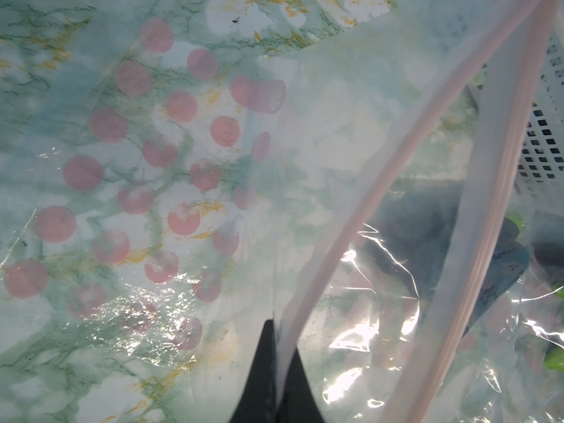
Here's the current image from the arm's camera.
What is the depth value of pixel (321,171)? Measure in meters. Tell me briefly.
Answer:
It's roughly 0.242 metres from the lens.
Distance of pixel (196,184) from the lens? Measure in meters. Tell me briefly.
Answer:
Roughly 0.206 metres from the viewpoint.
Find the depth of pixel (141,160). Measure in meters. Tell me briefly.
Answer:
About 0.193 metres.
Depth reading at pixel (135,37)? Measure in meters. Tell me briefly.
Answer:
That's 0.187 metres.
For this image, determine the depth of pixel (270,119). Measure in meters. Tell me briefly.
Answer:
Maybe 0.224 metres.
